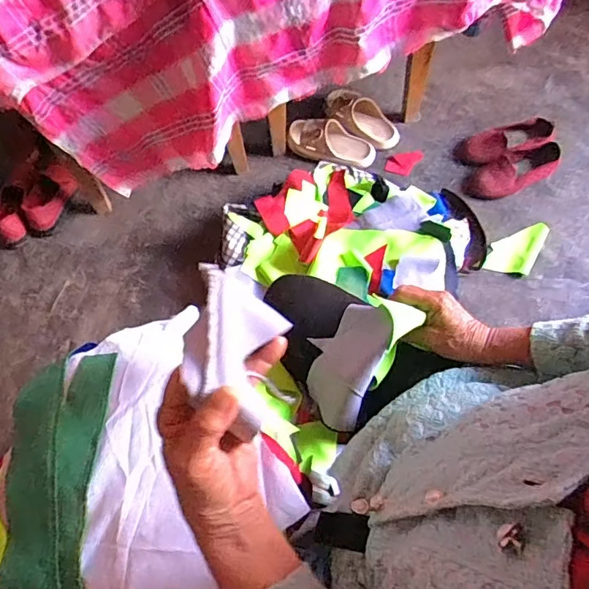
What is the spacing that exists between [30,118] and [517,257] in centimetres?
101.9

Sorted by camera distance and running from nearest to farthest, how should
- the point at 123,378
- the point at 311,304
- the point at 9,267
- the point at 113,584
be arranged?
the point at 113,584 → the point at 123,378 → the point at 311,304 → the point at 9,267

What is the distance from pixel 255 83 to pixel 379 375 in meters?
0.611

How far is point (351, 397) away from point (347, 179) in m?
0.673

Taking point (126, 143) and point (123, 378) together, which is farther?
point (126, 143)

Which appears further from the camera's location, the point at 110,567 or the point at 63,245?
the point at 63,245

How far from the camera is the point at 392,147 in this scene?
1.239 metres

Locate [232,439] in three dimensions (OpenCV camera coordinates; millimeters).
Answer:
(-44, 102, 355)

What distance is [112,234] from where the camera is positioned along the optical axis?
1.196 metres

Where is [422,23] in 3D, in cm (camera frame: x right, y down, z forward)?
(22.0, -46.7, 86.8)

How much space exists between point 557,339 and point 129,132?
868 mm

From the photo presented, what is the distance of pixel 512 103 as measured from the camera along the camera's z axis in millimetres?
1281

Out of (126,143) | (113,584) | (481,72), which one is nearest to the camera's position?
(113,584)

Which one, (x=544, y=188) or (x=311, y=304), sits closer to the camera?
(x=311, y=304)

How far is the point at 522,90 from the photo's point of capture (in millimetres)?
1301

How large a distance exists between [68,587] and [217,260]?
672 mm

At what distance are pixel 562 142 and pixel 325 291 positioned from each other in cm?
87.4

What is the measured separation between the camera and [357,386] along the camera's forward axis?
22.05 inches

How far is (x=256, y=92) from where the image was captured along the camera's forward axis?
0.933 metres

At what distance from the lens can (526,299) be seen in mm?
1048

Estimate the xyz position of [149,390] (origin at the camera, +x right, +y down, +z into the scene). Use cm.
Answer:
(-15.9, 10.5, 55.3)

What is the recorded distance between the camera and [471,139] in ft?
3.980

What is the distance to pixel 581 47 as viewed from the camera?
1324mm
